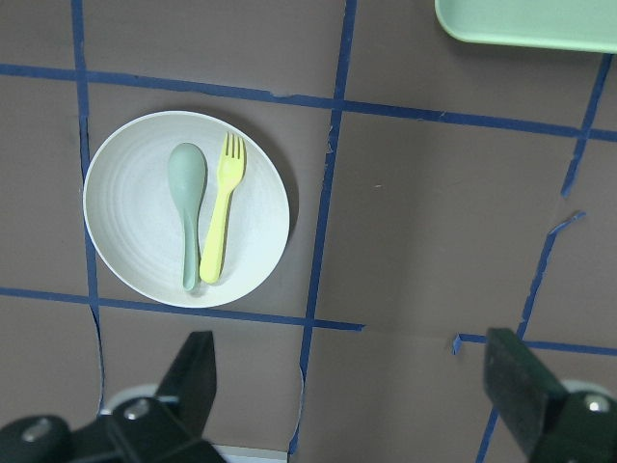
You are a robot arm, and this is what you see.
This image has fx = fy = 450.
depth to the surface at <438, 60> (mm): 409
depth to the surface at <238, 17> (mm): 398
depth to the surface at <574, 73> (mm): 413
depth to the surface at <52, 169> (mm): 447
